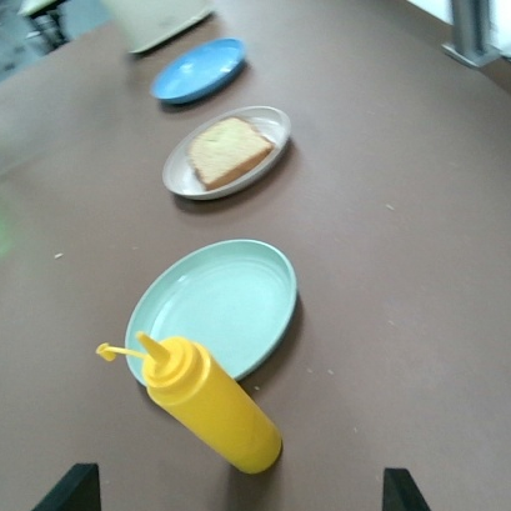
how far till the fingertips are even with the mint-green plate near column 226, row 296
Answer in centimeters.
approximately 38.2 cm
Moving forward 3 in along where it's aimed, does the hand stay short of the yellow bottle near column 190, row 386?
yes
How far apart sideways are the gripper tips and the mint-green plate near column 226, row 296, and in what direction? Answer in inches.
left: 1.7 in
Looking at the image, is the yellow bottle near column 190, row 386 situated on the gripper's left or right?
left
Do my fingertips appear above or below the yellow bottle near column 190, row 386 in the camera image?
below
